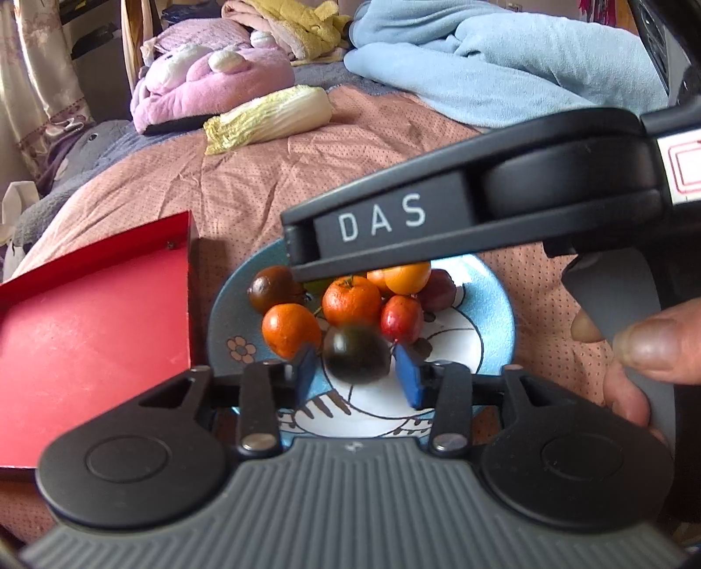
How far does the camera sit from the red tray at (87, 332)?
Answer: approximately 0.218m
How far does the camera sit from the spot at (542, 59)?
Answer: approximately 0.398m
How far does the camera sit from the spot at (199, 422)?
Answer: approximately 0.067m
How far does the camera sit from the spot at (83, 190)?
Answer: approximately 0.418m
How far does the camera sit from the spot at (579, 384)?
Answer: approximately 0.175m
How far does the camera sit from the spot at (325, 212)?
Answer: approximately 0.074m
